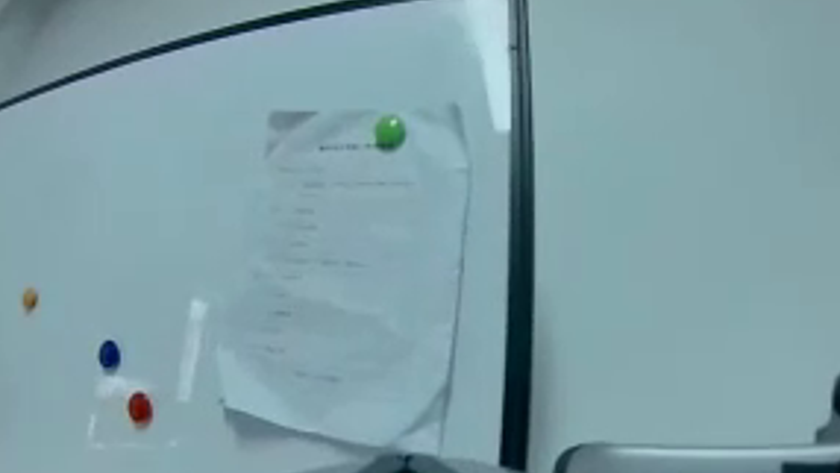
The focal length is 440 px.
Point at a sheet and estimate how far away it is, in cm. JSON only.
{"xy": [339, 280], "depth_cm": 37.7}
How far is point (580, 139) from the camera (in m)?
0.785
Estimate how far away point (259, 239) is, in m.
0.417
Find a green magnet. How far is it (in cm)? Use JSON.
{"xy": [389, 133], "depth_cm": 41.2}
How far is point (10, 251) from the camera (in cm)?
56.6
